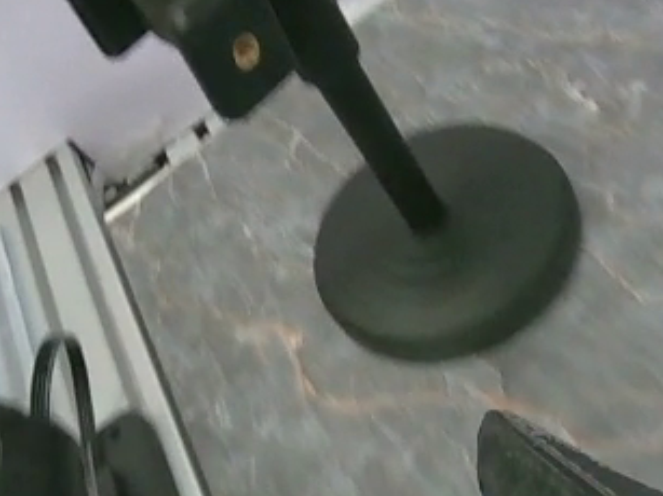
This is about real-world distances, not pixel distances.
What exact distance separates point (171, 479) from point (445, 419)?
12.2 cm

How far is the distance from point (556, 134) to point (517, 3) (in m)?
0.087

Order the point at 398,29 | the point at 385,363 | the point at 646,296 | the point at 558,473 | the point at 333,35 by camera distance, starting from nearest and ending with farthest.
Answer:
the point at 558,473 < the point at 333,35 < the point at 646,296 < the point at 385,363 < the point at 398,29

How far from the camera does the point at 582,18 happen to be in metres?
0.406

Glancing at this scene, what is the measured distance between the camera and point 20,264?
485 millimetres

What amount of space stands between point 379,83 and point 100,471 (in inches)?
9.23

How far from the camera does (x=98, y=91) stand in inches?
20.21

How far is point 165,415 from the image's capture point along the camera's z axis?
0.380 metres

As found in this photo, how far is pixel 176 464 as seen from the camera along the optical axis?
0.363 meters

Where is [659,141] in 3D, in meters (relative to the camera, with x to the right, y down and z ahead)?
(0.130, -0.042, 0.354)

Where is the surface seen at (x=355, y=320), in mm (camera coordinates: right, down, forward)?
(9, 30, 350)

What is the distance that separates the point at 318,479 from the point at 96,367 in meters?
0.143

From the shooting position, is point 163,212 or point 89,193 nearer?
point 163,212

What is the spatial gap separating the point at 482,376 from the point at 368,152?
97 millimetres

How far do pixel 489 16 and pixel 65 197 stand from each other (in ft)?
0.851

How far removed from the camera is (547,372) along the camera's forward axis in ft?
1.051

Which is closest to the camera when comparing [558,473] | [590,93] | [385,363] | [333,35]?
[558,473]

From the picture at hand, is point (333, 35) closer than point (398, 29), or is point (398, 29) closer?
point (333, 35)

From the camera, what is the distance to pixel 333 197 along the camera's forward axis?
15.36 inches

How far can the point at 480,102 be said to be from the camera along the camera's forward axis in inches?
15.90

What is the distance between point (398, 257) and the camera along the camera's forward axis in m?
0.351

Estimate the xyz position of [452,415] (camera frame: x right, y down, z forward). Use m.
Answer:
(0.046, 0.064, 0.326)

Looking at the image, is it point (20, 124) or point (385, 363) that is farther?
point (20, 124)
